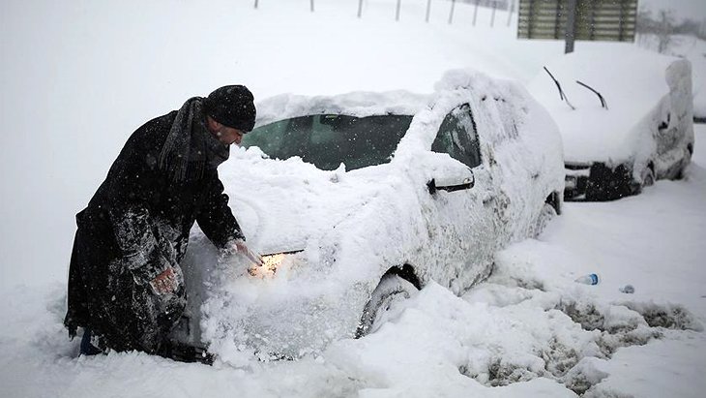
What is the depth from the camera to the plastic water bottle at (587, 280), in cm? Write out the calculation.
Edges: (575, 280), (599, 280)
Real size across the line of sight ≈ 19.1 cm
Size in pixels = 599 − 575 = 24 px
Focal length ≈ 540 px
Distance = focal length × real size / size in pixels = 540 × 19.1 / 24 = 429.8 cm
